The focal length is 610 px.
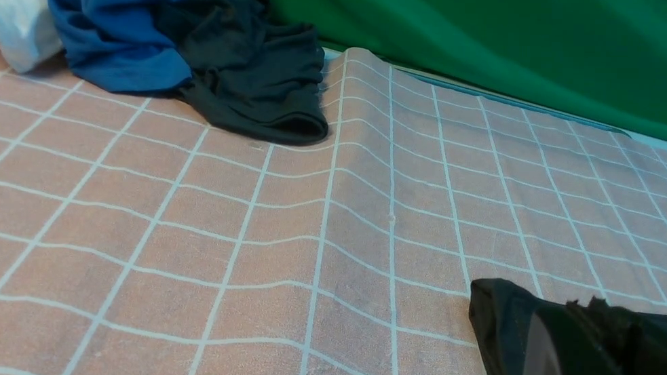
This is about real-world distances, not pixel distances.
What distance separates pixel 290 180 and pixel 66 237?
149 millimetres

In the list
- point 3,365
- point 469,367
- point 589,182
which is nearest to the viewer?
point 3,365

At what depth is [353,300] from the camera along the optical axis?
331 mm

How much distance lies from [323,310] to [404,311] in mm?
52

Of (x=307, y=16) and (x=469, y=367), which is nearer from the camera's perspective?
(x=469, y=367)

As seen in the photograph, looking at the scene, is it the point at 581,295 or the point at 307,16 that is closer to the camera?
the point at 581,295

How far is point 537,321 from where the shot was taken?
11.0 centimetres

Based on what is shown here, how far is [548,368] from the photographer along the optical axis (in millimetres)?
101

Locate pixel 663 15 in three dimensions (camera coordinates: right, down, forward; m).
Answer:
(0.331, -0.172, 0.614)

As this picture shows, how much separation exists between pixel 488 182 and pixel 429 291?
16.2cm

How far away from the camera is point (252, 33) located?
0.554m

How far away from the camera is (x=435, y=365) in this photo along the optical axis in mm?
311

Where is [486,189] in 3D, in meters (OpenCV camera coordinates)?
(0.120, 0.002, 0.479)

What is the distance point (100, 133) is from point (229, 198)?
10.1cm

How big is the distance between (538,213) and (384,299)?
18.5cm

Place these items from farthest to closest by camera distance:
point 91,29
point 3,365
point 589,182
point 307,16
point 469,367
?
1. point 307,16
2. point 589,182
3. point 91,29
4. point 469,367
5. point 3,365

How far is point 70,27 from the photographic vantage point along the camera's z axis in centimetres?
44.1

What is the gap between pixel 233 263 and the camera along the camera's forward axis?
13.23 inches

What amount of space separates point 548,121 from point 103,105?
1.406ft

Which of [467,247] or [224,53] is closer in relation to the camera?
[467,247]

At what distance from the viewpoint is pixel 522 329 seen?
0.331m

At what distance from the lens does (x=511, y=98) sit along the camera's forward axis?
2.163 ft

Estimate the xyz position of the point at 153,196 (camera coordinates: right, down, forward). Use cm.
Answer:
(-10.7, 0.5, 36.8)
